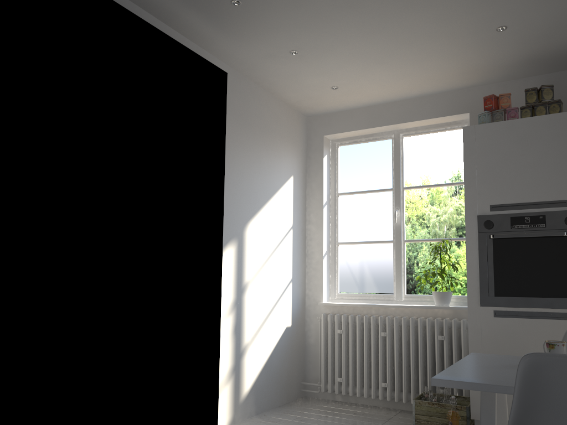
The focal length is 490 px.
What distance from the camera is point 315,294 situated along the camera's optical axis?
4.43m

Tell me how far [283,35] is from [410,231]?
9.34 m

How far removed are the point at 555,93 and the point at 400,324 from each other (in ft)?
6.83

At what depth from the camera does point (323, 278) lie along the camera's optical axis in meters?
4.41

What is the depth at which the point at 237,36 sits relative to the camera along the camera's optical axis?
317 centimetres

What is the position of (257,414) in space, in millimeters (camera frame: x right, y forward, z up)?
(-199, 3715, -1383)

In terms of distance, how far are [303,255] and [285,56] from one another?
70.4 inches

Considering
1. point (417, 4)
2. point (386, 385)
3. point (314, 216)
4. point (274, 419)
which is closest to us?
point (417, 4)

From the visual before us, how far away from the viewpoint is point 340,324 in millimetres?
4172

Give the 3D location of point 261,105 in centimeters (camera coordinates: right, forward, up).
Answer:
(-18, 396, 102)

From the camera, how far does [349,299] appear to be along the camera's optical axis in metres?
4.43

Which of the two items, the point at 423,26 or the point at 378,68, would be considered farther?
the point at 378,68

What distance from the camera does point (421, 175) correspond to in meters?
12.0

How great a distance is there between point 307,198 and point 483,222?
67.7 inches

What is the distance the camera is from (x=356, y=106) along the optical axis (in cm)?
437

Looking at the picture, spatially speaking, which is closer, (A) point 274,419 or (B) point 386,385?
(A) point 274,419

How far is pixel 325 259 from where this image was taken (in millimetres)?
4468

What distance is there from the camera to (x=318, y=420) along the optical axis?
359 cm

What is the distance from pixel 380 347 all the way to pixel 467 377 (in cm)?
227

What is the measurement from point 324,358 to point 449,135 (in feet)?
31.0

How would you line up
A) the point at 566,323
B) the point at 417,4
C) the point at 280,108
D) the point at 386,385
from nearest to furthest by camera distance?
the point at 417,4 < the point at 566,323 < the point at 386,385 < the point at 280,108

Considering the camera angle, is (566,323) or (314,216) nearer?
(566,323)

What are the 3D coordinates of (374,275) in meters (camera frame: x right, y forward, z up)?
(0.81, 4.37, -0.39)
